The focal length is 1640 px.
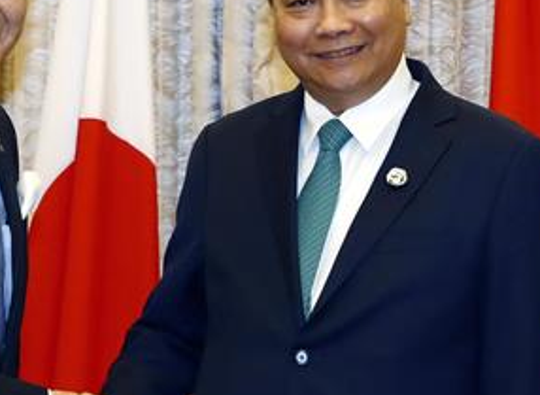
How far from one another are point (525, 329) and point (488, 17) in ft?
7.31

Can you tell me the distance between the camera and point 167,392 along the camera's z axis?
308cm

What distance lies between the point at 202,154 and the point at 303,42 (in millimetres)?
325

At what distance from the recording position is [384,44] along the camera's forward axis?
285cm

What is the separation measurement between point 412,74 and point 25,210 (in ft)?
2.39

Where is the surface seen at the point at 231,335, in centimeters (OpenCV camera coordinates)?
(-7, 23, 277)

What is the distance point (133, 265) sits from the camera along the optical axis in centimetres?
417

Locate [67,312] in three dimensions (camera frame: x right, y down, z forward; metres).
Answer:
(-0.51, 0.29, 4.08)

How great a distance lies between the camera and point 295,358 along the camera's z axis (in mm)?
2669

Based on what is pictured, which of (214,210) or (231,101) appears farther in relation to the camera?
(231,101)

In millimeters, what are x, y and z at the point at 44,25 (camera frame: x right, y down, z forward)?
(-620, -473, 4511)

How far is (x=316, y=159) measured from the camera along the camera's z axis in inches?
112

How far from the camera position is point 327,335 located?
2647 millimetres

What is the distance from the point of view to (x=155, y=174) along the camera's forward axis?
4.22m

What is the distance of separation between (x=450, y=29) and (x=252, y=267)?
80.7 inches

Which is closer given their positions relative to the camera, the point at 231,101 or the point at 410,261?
the point at 410,261

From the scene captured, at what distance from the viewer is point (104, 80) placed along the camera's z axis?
4196 mm

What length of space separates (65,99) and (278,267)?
1596mm

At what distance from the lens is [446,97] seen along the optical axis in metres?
2.86

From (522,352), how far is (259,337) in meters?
0.43

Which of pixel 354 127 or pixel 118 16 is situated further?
pixel 118 16
